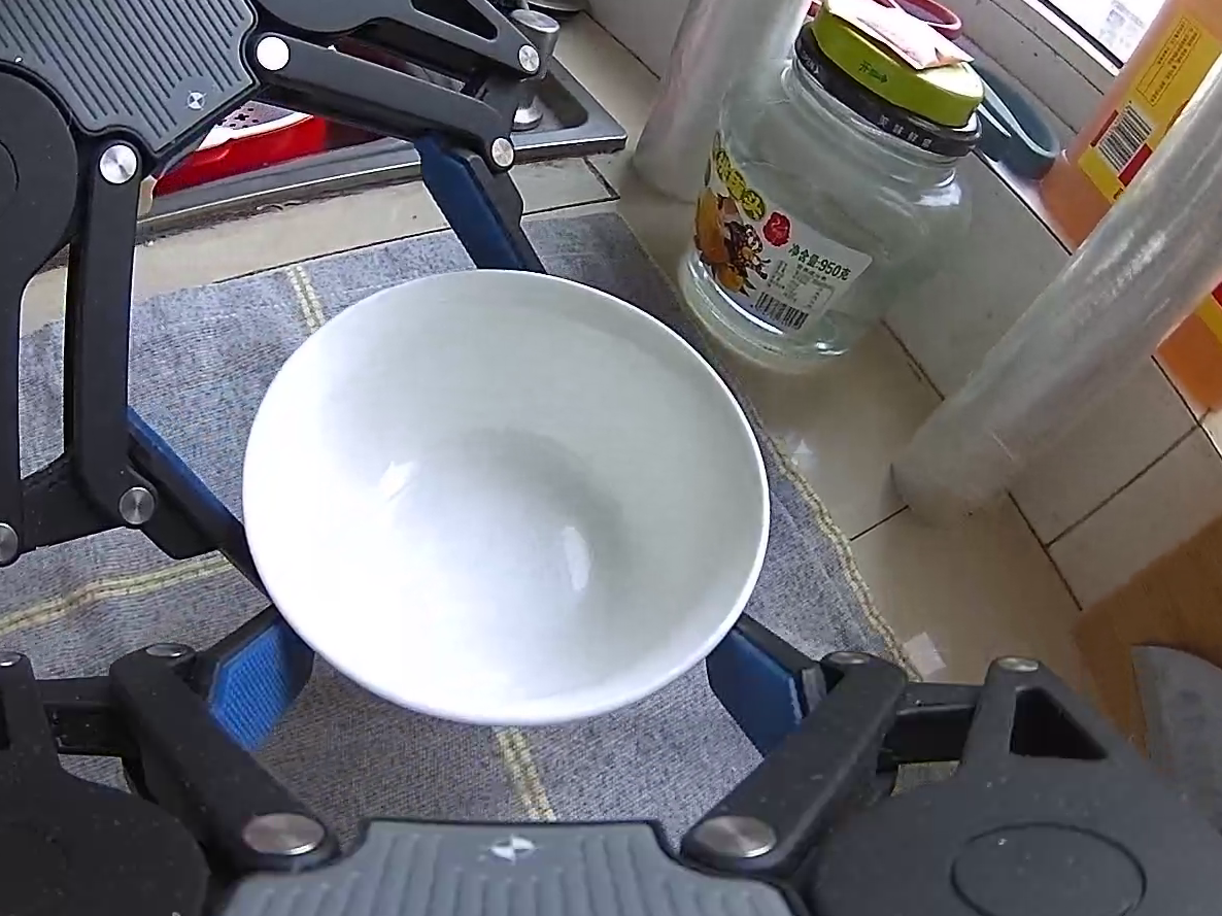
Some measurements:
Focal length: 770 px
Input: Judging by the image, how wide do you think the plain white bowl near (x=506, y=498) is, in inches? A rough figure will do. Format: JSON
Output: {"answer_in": 4}
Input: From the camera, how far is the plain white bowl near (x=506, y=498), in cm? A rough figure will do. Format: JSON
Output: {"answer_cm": 17}
